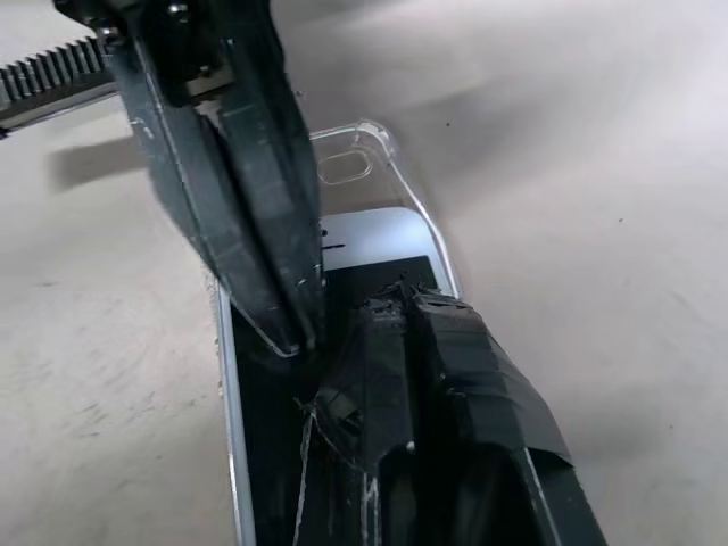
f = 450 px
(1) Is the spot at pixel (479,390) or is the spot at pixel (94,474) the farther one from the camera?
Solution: The spot at pixel (94,474)
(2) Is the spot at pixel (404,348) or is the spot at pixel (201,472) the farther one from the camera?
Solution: The spot at pixel (201,472)
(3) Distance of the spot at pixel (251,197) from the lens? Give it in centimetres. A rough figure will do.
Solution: 9 cm
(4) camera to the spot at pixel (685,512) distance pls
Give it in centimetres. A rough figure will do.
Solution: 10 cm
